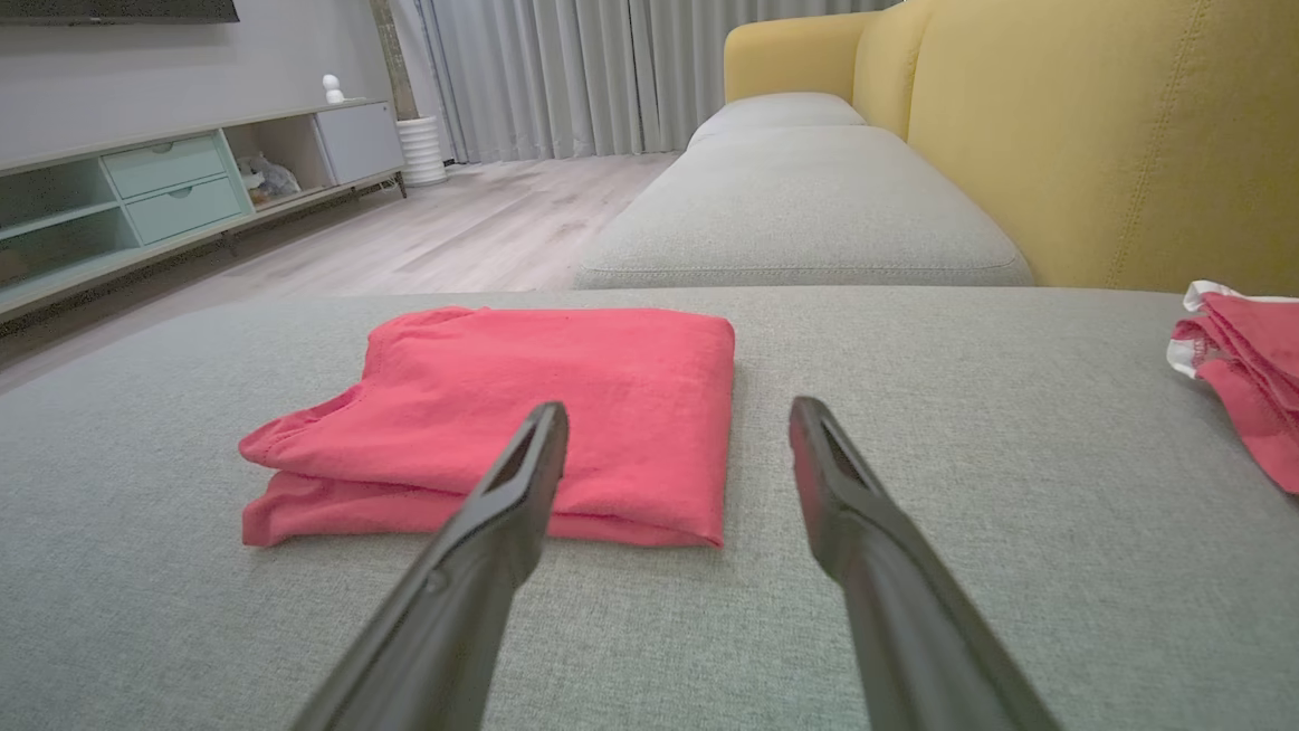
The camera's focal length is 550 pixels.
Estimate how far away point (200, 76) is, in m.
2.15
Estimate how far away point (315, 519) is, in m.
0.23
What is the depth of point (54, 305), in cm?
182.3
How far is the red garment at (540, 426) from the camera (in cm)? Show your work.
True size ~ 21.6 cm
Endpoints: (264, 426), (728, 427)
Apparent size = sqrt((728 - 264)**2 + (427 - 426)**2) = 464 px
Depth = focal length * true size / apparent size = 550 * 21.6 / 464 = 25.6 cm
